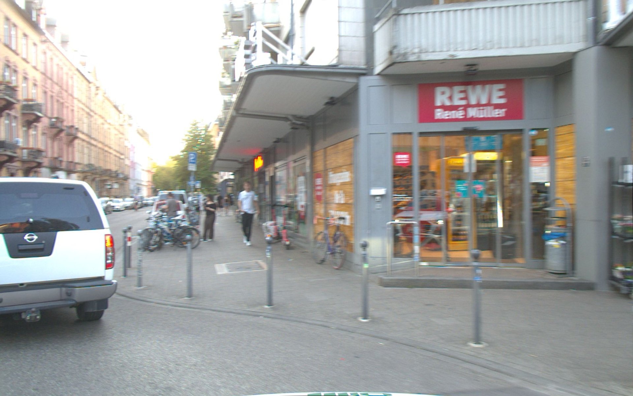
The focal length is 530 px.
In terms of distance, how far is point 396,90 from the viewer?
9.55 m

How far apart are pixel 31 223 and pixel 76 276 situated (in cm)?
71

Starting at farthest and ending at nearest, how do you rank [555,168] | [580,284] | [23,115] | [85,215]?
1. [23,115]
2. [555,168]
3. [580,284]
4. [85,215]

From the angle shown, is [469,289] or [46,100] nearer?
[469,289]

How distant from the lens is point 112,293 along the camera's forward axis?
5921 mm

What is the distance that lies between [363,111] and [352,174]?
1306 mm

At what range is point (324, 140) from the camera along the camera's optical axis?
1246cm

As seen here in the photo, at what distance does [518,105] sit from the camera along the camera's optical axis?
9.20 meters

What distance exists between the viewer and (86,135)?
5711 cm

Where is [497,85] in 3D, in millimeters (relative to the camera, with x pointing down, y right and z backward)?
(-1808, 3068, -9273)

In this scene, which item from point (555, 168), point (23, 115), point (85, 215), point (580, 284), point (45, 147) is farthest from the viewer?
point (45, 147)

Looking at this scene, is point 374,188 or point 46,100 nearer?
point 374,188

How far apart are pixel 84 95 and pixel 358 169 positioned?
63462mm

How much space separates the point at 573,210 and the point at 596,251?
0.69m

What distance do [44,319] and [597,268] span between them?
24.3 ft

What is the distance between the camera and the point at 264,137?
19.5 m

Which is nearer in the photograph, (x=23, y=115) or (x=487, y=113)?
(x=487, y=113)

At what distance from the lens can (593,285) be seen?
25.8 feet

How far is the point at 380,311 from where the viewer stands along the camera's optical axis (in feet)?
22.2

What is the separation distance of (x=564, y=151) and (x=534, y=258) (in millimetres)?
1797

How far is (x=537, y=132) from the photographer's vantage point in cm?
920

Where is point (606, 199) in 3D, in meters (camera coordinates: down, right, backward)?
(0.07, 4.22, -7.89)

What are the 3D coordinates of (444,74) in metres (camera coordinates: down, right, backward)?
(-2.04, 2.17, -9.43)
